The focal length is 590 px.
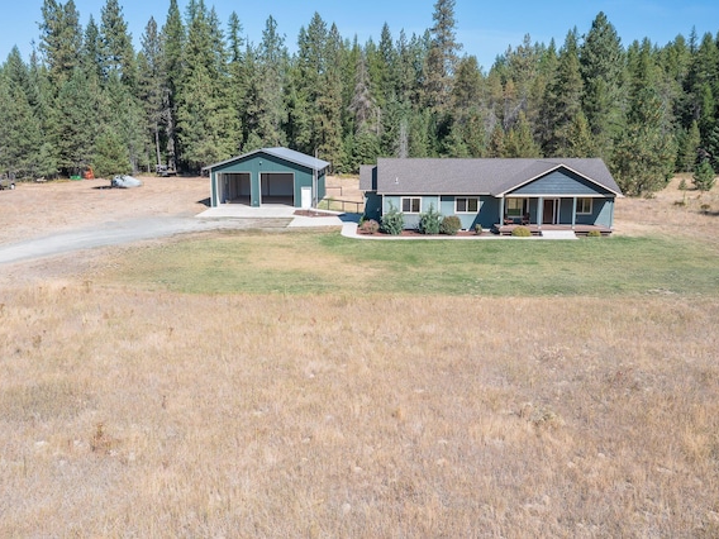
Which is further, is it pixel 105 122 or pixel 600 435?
pixel 105 122

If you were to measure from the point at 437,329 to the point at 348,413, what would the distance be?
5.59 meters

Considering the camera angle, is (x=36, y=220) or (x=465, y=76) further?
(x=465, y=76)

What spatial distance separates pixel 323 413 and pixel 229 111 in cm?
6498

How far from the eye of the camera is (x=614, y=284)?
21777mm

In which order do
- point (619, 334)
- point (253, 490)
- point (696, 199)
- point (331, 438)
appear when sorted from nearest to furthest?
point (253, 490)
point (331, 438)
point (619, 334)
point (696, 199)

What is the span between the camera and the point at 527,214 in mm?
35884

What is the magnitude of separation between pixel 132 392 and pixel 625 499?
333 inches

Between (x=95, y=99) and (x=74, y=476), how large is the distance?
237 feet

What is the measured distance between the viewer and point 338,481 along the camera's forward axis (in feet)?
26.2

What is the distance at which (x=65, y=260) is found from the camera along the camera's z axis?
85.4ft

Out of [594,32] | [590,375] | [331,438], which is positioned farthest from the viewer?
[594,32]

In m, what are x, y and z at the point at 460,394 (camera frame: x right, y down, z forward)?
(1.86, 2.30, 10.96)

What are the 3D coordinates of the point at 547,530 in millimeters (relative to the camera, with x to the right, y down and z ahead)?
(2166, 3012, 6839)

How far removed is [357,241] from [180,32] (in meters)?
58.0

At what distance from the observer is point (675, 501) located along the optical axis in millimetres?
7437

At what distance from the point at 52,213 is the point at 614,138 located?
4932 centimetres

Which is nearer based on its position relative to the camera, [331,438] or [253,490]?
[253,490]

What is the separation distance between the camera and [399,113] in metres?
74.2

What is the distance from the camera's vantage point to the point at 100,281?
871 inches

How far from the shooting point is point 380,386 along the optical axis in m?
11.3

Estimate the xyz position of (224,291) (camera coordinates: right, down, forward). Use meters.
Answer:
(-4.68, 0.77, 20.62)

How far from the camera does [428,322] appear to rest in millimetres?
16074
